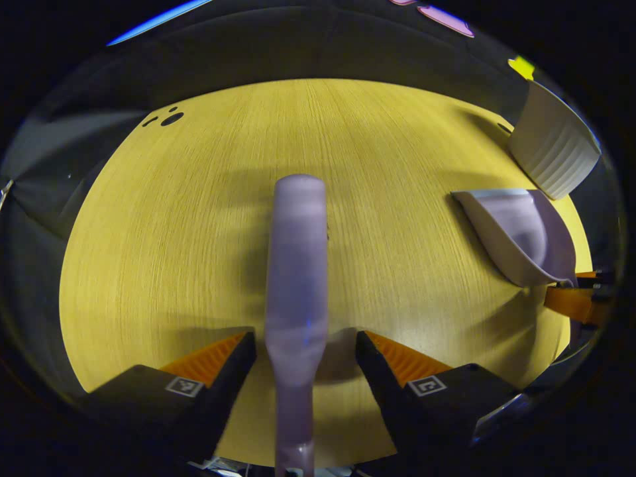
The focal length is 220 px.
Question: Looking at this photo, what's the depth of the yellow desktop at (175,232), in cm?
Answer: I'd estimate 19.9 centimeters.

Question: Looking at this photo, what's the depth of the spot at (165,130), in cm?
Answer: I'd estimate 30.1 centimeters.

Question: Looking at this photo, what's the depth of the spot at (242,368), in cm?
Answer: I'd estimate 10.6 centimeters.

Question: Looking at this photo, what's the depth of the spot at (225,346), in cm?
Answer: I'd estimate 11.4 centimeters.

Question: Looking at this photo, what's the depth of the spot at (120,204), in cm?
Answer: I'd estimate 21.9 centimeters.

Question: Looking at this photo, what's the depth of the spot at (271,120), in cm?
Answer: I'd estimate 28.7 centimeters.

